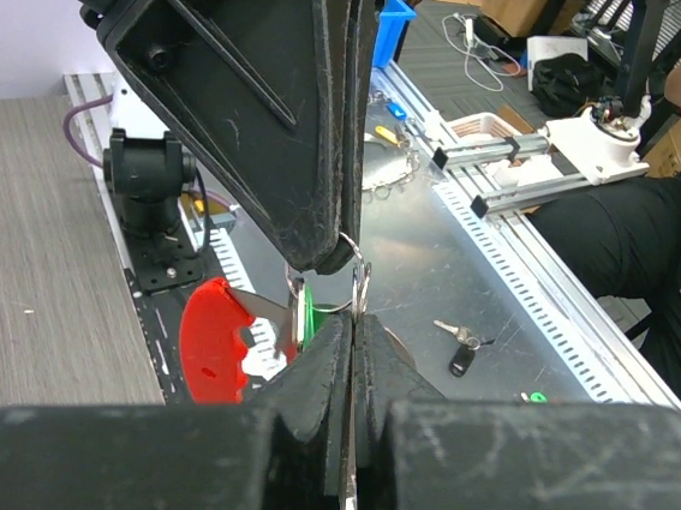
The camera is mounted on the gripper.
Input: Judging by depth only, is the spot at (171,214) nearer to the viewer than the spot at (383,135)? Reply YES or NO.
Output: YES.
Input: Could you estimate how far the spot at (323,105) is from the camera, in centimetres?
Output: Approximately 12.7 cm.
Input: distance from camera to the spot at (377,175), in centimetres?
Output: Approximately 79.6 cm.
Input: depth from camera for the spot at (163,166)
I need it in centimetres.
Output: Approximately 52.5 cm.
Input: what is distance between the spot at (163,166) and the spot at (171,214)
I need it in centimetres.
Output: Approximately 9.1 cm.
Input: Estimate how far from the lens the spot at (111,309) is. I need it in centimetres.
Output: Approximately 55.6 cm.
